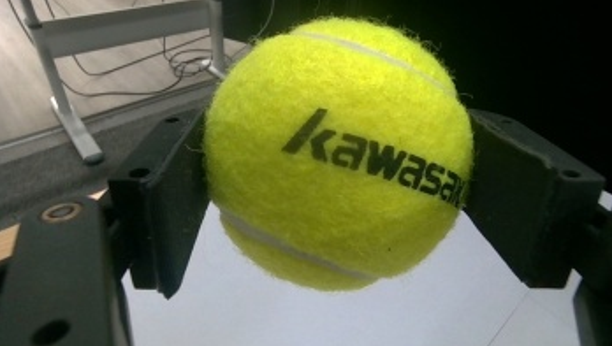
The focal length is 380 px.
<question>Taking the spot at pixel (539, 220) as the closer one, how much farther is the spot at pixel (11, 62) in cm?</question>
<answer>About 194.4 cm</answer>
<question>What's the z-distance of the spot at pixel (224, 183) from the camera in cm?</question>
<answer>About 7.5 cm</answer>
<question>Can you tell how far the spot at pixel (331, 7) is from the camera in cm?</question>
<answer>About 163.8 cm</answer>
<question>I'm wondering how far the spot at pixel (11, 62) is from the spot at pixel (331, 7). Measure in cm.</question>
<answer>About 172.3 cm</answer>
<question>Please tell me the depth of the spot at pixel (584, 232) as seen from the camera. Measure in cm.</question>
<answer>About 7.3 cm</answer>
